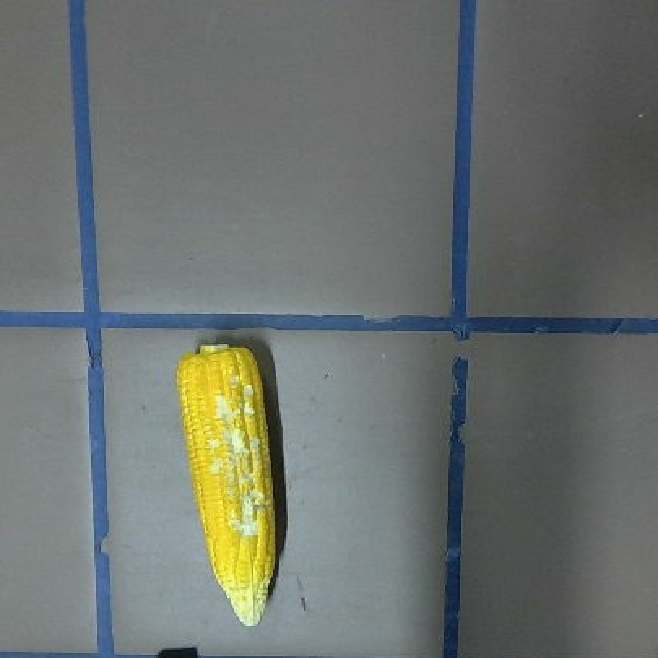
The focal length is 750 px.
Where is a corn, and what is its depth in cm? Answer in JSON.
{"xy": [218, 380], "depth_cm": 46.3}
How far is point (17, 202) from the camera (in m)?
0.479
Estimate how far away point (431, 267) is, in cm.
48.3
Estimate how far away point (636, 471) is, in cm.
50.3
